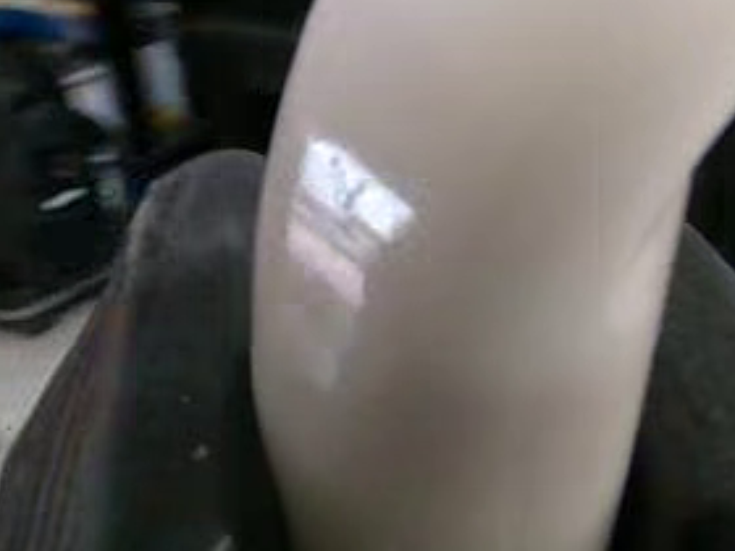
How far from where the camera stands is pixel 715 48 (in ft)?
0.244

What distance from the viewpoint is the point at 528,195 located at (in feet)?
0.250

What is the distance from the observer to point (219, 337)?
66mm

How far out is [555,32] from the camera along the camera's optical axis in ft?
0.239

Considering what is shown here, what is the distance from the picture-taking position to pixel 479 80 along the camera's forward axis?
7.5cm

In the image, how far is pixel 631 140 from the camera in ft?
0.249

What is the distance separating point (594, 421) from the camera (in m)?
0.064

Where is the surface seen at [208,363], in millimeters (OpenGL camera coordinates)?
(-10, -5, -65)

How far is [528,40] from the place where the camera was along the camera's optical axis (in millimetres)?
73

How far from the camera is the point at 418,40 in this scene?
77 mm
